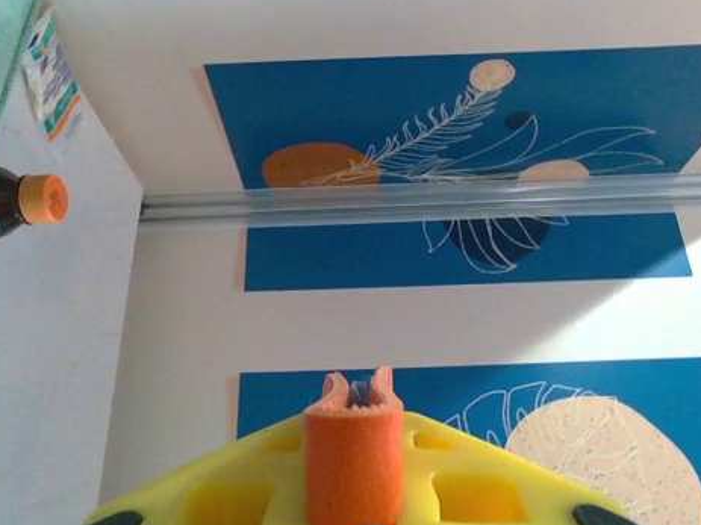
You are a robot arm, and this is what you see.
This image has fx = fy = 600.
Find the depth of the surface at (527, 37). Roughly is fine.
24 in from the camera.
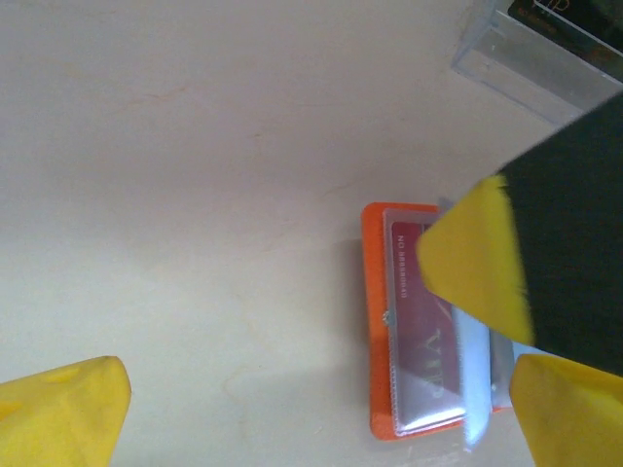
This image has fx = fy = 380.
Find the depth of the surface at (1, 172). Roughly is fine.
6 in from the camera.
